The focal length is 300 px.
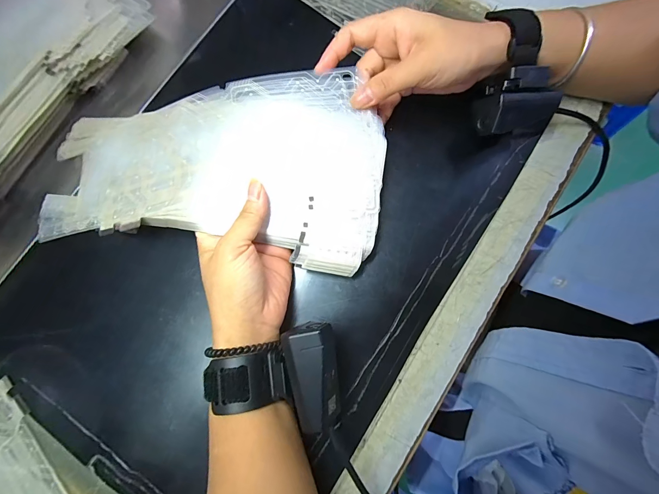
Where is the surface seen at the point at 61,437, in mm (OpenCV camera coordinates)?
(-222, 158, 251)

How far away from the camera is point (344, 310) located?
0.868 feet

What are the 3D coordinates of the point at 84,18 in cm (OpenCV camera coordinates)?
(-22.3, -20.8, 27.5)

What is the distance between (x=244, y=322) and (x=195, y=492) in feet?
0.497

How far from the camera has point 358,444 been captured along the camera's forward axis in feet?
0.791

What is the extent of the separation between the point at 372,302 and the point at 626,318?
0.164m

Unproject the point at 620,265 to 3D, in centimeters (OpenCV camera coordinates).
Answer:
(19.6, 1.3, 20.5)

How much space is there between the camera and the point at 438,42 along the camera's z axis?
0.228m

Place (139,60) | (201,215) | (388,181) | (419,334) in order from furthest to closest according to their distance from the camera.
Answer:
(139,60) > (388,181) > (419,334) > (201,215)

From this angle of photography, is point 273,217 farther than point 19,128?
No

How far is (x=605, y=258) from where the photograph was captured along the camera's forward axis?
21.5 centimetres

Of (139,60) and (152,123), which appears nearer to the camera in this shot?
(152,123)

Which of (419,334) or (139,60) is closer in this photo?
(419,334)

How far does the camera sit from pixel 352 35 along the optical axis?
0.248m

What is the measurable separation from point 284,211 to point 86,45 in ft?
0.805

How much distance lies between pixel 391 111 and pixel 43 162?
13.85 inches

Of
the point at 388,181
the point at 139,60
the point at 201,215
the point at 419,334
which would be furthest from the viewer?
the point at 139,60

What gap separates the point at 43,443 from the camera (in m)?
0.251

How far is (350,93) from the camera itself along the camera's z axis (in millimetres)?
258

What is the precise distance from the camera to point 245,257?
214 mm

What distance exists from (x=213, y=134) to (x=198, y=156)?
0.073 feet

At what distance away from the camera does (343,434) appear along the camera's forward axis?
0.800ft

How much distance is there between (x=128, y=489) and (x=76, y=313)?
15.3cm
